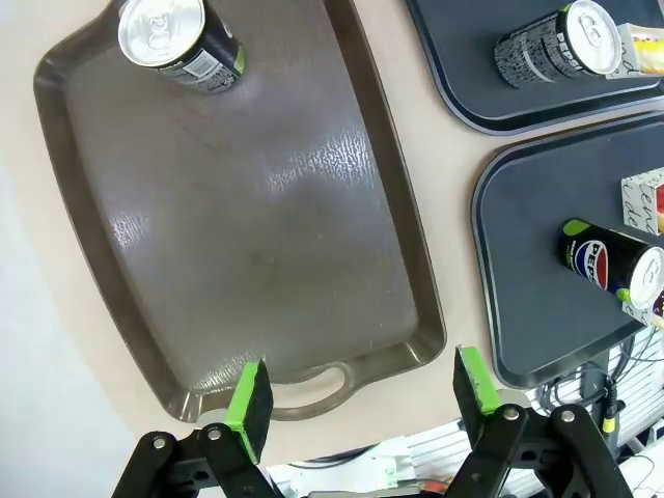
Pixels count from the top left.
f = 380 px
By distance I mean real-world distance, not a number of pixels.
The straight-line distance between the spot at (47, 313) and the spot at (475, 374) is 423 mm.
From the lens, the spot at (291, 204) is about 307 mm away.
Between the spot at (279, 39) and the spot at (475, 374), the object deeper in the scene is the spot at (279, 39).
